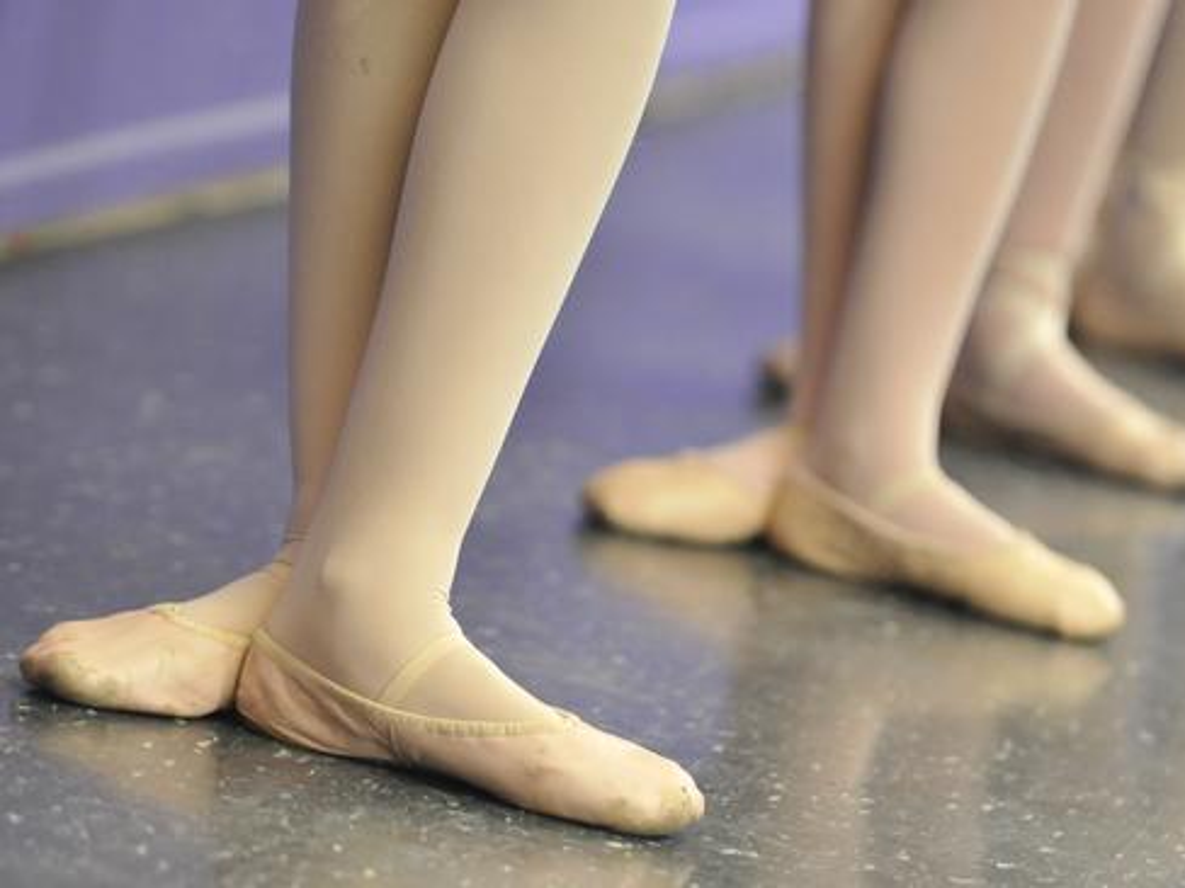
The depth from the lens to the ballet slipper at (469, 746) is 1.9 m.
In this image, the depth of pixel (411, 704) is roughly 1.9 m.
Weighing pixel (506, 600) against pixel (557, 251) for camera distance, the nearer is pixel (557, 251).
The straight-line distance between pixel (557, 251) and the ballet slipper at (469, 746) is 0.2 m.
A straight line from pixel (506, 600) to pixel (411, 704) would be 0.3 m long.
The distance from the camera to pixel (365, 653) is 1.9 m.
